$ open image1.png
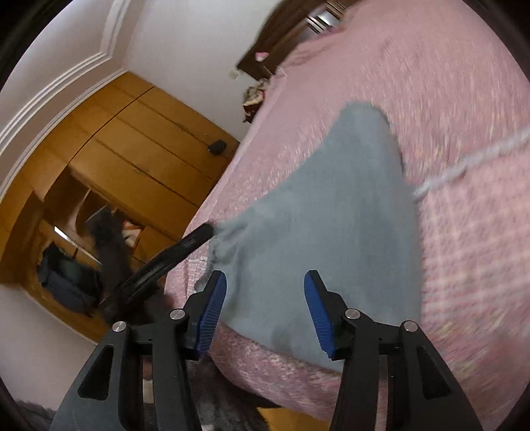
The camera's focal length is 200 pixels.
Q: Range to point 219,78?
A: It's 6.8 feet away.
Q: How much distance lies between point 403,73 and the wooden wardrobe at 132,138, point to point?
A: They're about 8.2 feet apart.
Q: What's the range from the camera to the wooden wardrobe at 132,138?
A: I'd say 6.0 feet.
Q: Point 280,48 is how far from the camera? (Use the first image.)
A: It's roughly 5.1 feet from the lens.
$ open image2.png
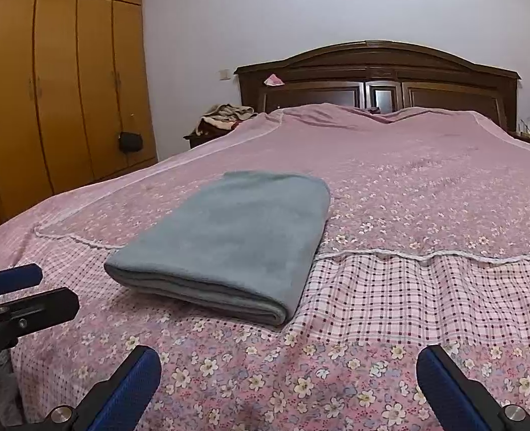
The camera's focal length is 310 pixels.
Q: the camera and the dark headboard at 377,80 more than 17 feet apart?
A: no
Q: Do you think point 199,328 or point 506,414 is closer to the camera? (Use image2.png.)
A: Point 506,414, I think.
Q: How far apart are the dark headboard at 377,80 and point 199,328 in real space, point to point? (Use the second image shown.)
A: Best guess: 7.8 feet.
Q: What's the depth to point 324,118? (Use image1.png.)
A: About 1.0 feet from the camera.
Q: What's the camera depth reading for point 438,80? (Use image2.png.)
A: 6.4 feet, roughly.
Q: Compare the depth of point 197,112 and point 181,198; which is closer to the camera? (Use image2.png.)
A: Should be point 181,198.
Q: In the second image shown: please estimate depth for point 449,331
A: 0.6 feet.
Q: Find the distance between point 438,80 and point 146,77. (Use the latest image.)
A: That's roughly 8.4 feet.
